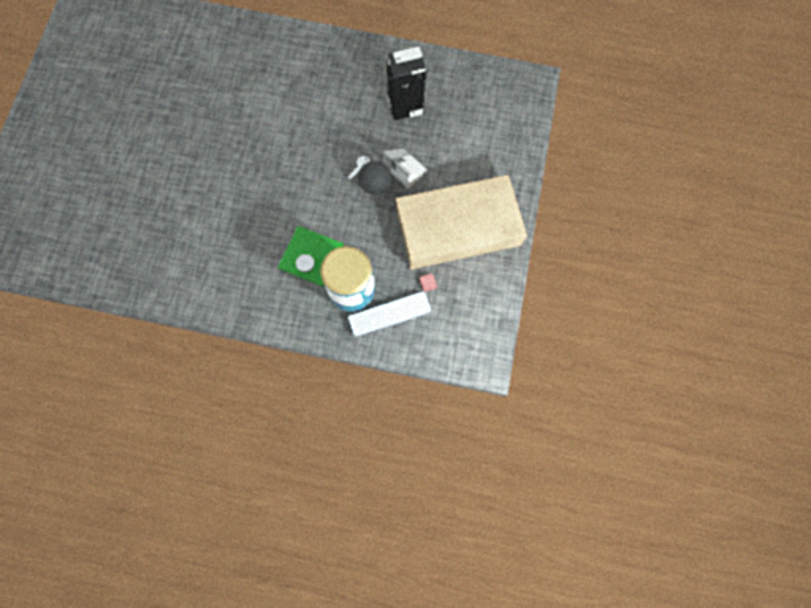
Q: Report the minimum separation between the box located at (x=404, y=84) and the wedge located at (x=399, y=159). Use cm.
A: 5.6 cm
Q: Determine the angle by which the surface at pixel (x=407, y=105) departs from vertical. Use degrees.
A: 0°
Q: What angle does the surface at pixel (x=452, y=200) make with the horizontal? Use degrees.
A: 0°
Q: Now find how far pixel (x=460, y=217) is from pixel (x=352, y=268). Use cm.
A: 20.6 cm
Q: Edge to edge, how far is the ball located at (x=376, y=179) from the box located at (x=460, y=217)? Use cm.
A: 2.9 cm
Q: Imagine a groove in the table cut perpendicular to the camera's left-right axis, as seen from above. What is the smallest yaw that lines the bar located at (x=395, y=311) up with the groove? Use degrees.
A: 68°
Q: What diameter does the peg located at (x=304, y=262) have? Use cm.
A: 2.8 cm
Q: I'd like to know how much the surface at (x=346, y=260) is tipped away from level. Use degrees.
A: 0°
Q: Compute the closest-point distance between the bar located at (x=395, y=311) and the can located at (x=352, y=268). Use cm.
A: 0.8 cm
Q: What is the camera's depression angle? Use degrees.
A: 76°
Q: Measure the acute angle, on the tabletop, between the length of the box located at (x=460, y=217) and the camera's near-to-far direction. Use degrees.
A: 74°
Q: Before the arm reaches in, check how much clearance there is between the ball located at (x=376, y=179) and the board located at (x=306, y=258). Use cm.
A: 9.4 cm
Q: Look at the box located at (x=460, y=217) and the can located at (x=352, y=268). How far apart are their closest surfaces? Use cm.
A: 6.6 cm
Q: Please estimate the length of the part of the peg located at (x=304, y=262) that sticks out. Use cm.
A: 1.0 cm
